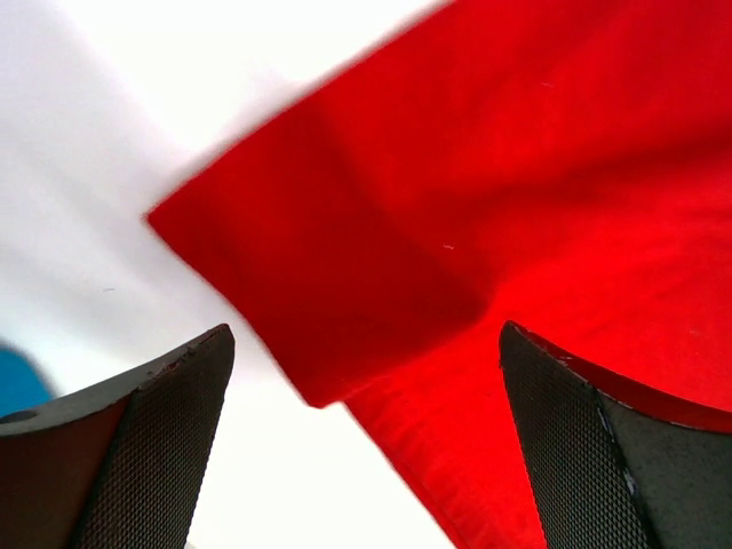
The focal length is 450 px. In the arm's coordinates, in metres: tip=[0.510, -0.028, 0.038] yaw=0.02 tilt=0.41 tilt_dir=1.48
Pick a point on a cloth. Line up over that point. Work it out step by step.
Cloth: pixel (519, 162)
Going straight down, the gripper lands at: (362, 303)
Offset right in the picture ≈ 0.053 m
Offset up in the picture ≈ 0.050 m
Picture right, in the arm's axes = (cos(yaw), sin(yaw)) = (cos(0.02), sin(0.02)) = (1.000, 0.020)
Picture up, in the arm's axes = (-sin(yaw), cos(yaw)) = (-0.020, 1.000)
Move = offset right * picture right + offset up * picture up = 0.053 * (1.000, 0.020) + 0.050 * (-0.020, 1.000) = (0.052, 0.051) m
Goal = tip + move = (0.510, -0.028) + (0.052, 0.051) = (0.562, 0.023) m
Distance to move = sqrt(0.052^2 + 0.051^2) = 0.073 m
Lined up before moving (within 0.02 m)? 0.073 >= 0.02, so no
